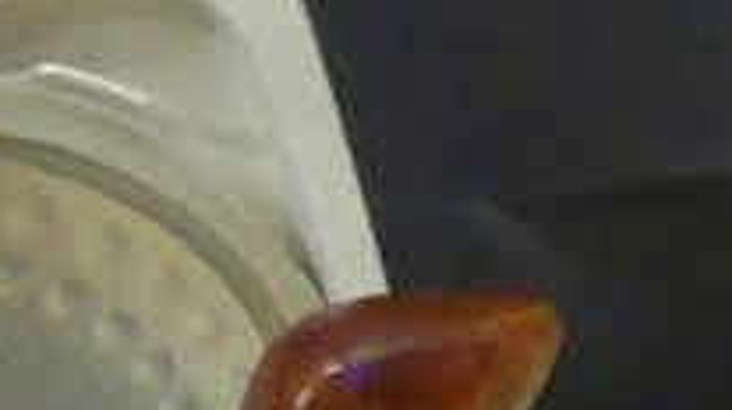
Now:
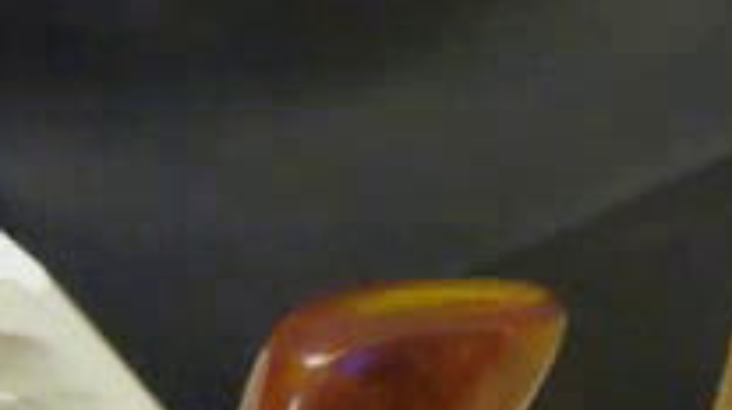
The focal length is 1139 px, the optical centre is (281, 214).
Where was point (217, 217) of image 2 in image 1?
hidden
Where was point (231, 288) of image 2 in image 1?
hidden
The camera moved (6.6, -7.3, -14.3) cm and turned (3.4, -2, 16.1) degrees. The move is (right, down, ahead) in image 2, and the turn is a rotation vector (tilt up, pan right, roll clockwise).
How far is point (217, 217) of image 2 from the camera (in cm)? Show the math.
Same point in image 1: hidden, so can't triangulate
Estimated depth ≈ 88.3 cm
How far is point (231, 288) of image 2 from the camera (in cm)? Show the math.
Same point in image 1: hidden, so can't triangulate
Estimated depth ≈ 90.9 cm
